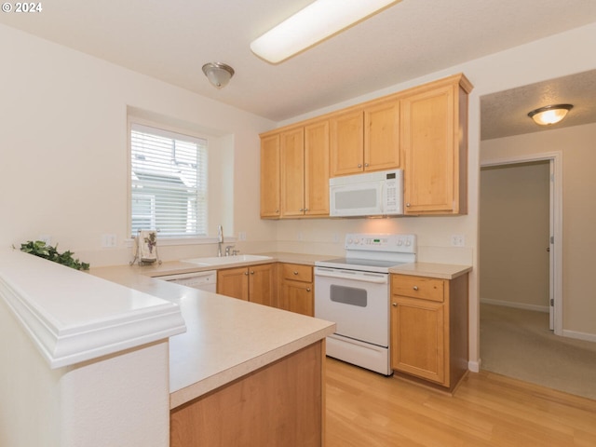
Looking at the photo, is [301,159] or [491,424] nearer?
[491,424]

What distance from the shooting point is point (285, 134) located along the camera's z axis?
3492 millimetres

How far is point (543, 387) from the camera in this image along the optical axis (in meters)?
2.25

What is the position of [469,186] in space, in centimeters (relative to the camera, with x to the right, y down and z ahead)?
(143, -31, 254)

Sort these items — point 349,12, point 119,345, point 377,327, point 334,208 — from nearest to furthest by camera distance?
point 119,345 → point 349,12 → point 377,327 → point 334,208

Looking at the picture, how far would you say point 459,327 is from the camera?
7.71 feet

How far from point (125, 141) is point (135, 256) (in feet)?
3.26

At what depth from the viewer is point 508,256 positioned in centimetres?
462

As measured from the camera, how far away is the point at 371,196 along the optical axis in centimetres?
272

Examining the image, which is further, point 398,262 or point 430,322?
point 398,262

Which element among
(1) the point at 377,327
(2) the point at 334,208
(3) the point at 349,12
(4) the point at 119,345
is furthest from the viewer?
(2) the point at 334,208

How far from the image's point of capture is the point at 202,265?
2.60 meters

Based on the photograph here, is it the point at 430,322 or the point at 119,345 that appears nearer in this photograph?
the point at 119,345

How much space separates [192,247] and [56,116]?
1.52 metres

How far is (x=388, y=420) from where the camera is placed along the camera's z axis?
1.89 metres

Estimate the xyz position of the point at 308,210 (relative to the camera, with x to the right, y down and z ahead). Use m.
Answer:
(0.11, -0.13, 3.28)

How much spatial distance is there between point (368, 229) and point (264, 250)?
135 cm

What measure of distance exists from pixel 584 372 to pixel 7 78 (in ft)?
15.8

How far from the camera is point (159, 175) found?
3082mm

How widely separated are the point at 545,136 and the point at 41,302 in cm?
453

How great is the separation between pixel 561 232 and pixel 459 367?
7.25 feet

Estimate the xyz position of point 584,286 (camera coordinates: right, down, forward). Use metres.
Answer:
(3.09, 0.68, 3.30)

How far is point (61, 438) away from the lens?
1.51ft
